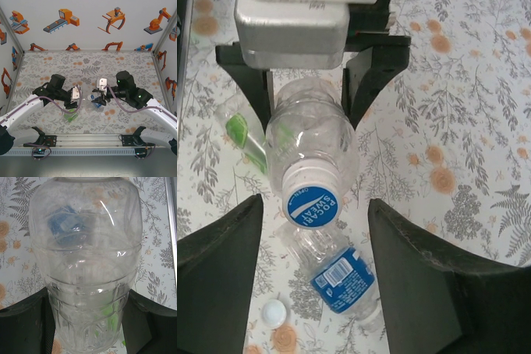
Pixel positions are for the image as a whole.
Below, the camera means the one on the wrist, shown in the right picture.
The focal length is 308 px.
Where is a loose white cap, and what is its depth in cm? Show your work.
Location: (274, 313)
Edge pixels: (264, 304), (282, 322)
Size in pixels = sqrt((282 - 264)^2 + (322 - 304)^2) = 25 px
Actual size ≈ 3.0 cm
Depth = focal length * actual size / size in pixels = 308 * 3.0 / 25 = 37.0 cm
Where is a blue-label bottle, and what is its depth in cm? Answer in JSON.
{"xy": [342, 277], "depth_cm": 33.1}
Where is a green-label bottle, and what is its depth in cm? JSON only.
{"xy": [241, 132], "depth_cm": 37.1}
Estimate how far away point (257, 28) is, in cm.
10.9
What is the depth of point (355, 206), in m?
0.424
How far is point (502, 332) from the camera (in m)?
0.048
